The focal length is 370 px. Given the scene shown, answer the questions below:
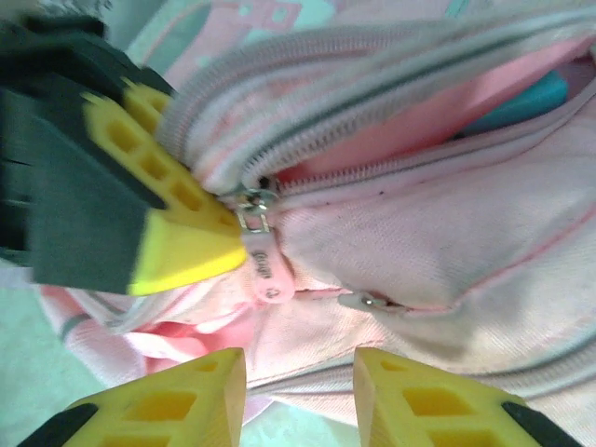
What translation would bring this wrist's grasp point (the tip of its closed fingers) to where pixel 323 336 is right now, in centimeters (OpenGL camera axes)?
(0.9, -1.0, -5.2)

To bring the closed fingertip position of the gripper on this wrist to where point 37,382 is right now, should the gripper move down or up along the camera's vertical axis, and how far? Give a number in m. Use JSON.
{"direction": "down", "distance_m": 0.099}

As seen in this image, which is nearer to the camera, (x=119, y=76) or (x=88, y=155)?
(x=88, y=155)

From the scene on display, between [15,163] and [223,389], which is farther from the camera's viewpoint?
[15,163]

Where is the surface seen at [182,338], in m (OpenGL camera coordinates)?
(-0.053, -0.052, -0.163)

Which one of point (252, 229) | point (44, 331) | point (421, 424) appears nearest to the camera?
point (421, 424)

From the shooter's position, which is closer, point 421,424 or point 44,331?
point 421,424

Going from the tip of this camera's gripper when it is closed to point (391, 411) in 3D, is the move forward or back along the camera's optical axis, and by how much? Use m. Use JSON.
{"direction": "back", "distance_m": 0.031}

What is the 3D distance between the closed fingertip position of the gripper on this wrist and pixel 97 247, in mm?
65

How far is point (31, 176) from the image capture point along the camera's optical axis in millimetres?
93

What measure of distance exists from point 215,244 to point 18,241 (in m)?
0.067

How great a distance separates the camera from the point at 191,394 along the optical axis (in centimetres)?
6.9

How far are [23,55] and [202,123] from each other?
50 mm

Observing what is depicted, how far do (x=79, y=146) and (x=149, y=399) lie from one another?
0.061 meters

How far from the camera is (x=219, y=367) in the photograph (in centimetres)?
7.8

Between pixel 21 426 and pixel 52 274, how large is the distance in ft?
0.903

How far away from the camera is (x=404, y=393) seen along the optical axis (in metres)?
0.069

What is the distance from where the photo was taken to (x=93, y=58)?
115 mm

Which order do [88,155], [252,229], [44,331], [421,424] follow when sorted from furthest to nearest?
[44,331] → [252,229] → [88,155] → [421,424]

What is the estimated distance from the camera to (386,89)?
0.090 meters

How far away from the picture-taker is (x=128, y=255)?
3.96 inches

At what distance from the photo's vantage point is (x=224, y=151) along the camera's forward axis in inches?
3.94

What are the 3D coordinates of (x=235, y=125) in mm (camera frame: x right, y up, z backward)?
(-18, 27, -100)

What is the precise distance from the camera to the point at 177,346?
0.532 feet

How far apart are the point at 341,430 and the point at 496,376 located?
0.343 feet

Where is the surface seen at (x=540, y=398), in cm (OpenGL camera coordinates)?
(8.0, -5.8, -11.9)
